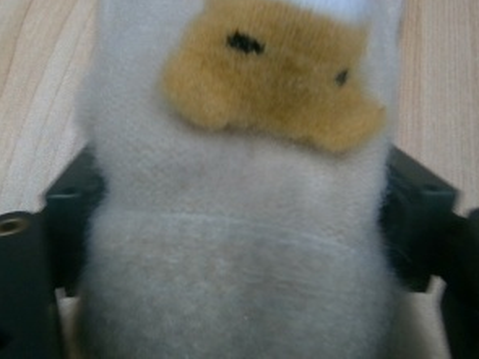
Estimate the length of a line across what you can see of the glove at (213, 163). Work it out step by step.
Real span: about 6.6 cm
Edge pixels: (98, 161), (386, 166)
Span in the image = sqrt((386 - 98)^2 + (166 - 161)^2) = 288 px
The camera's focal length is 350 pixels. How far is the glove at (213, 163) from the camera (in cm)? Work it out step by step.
Distance = focal length * real span / span in the image = 350 * 6.6 / 288 = 8.0 cm
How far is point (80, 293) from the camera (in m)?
0.073
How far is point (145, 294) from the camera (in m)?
0.069
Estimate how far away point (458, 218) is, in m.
0.072
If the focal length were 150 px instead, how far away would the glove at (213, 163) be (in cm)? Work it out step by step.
Distance = focal length * real span / span in the image = 150 * 6.6 / 288 = 3.4 cm
